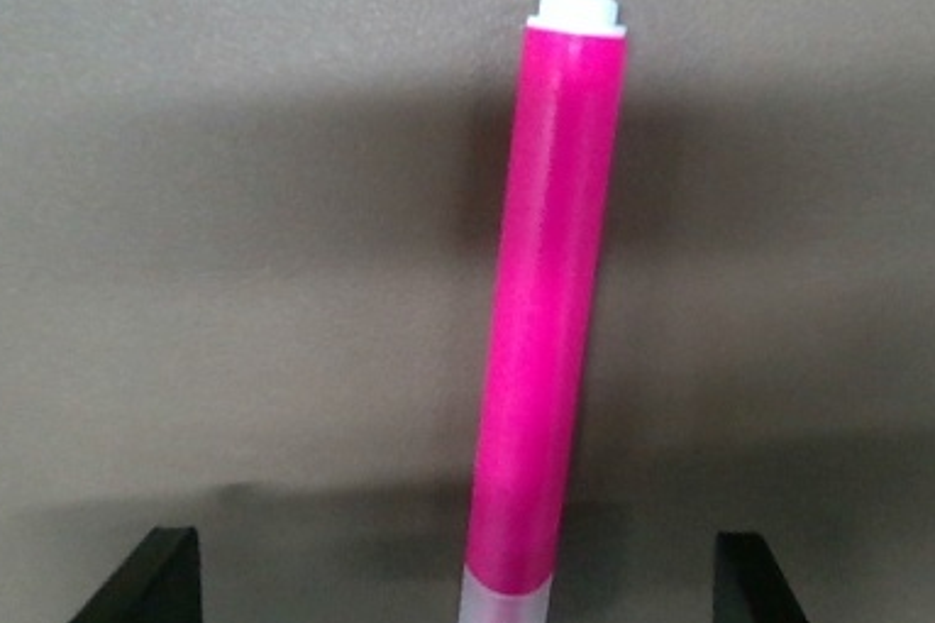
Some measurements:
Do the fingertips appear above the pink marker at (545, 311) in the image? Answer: no
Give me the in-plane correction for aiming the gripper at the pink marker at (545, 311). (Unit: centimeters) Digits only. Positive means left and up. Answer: -1.4, 4.8
